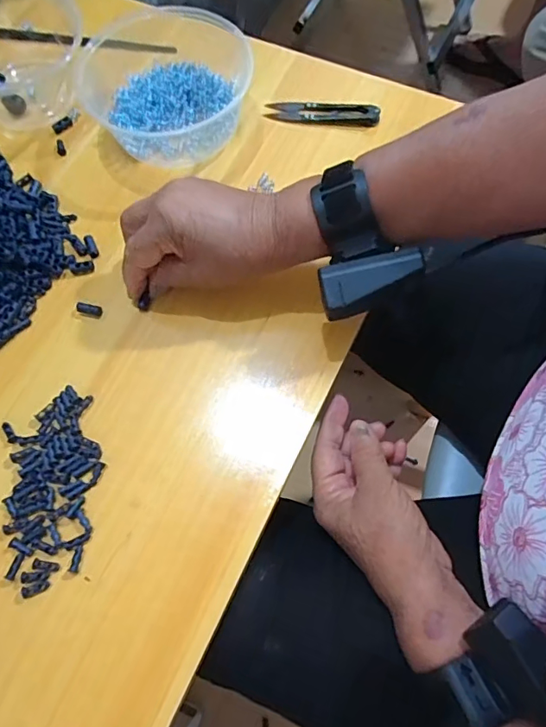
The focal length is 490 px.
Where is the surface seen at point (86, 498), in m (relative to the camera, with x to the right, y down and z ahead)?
(-0.128, 0.095, 0.337)

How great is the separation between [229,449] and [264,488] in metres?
0.038

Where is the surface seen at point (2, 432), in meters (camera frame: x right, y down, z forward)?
(-0.196, 0.052, 0.358)

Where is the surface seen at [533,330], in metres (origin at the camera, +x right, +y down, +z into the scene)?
(0.218, -0.025, 0.411)

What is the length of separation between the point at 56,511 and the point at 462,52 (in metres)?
1.248

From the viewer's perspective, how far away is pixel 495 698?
0.248 meters

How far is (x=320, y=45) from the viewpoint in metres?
1.159

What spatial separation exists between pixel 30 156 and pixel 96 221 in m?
0.098

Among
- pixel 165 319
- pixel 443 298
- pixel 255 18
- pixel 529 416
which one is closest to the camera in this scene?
pixel 529 416

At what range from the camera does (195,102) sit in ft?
1.530

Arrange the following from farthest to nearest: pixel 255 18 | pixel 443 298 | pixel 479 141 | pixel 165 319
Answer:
1. pixel 255 18
2. pixel 443 298
3. pixel 165 319
4. pixel 479 141

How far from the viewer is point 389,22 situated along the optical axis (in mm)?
1190

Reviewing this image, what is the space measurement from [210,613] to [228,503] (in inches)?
2.74

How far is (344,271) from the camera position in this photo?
0.330 metres

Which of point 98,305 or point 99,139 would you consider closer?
point 98,305

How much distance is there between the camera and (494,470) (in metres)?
0.329

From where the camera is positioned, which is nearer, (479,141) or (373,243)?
(479,141)

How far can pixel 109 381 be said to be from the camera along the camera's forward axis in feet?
1.216

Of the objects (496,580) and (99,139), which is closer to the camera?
(496,580)

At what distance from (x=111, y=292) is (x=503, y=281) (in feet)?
1.066

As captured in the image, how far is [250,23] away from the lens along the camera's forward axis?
3.649 feet

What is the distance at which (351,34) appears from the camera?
1168mm

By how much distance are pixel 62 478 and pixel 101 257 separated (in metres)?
0.182
